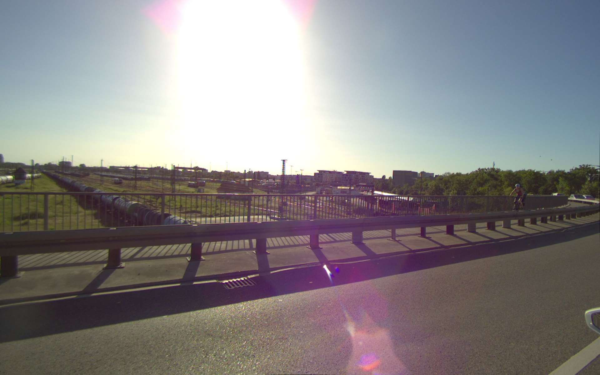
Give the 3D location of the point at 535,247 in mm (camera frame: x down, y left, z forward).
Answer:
(1504, -6366, 8395)

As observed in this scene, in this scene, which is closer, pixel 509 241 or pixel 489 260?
pixel 489 260

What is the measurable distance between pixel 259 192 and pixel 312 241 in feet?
9.37

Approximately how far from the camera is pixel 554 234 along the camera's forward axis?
10940 mm

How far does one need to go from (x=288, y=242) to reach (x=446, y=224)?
5.68 m

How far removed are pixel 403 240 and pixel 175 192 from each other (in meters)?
6.15

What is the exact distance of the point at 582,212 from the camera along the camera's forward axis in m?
19.3

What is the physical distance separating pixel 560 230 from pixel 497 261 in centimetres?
791

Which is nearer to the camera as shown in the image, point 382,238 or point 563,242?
point 382,238

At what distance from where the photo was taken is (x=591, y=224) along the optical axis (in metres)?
14.2

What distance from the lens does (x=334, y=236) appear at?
26.9ft

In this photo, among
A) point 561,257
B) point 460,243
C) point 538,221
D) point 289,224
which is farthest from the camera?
point 538,221

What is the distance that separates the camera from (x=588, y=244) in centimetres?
885

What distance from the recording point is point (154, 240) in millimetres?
5130

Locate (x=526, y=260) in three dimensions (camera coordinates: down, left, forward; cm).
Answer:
(148, -489, 671)

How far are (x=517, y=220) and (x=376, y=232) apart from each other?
25.5ft

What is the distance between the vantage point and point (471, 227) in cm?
1059

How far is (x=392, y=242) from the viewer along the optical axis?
7867 millimetres

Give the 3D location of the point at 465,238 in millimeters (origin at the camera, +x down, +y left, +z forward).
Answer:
(1399, -4870, 9164)

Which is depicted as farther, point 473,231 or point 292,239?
point 473,231

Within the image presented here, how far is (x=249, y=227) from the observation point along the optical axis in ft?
19.9

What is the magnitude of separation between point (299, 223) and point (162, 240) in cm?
270

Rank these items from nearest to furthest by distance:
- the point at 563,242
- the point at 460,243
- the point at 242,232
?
the point at 242,232, the point at 460,243, the point at 563,242
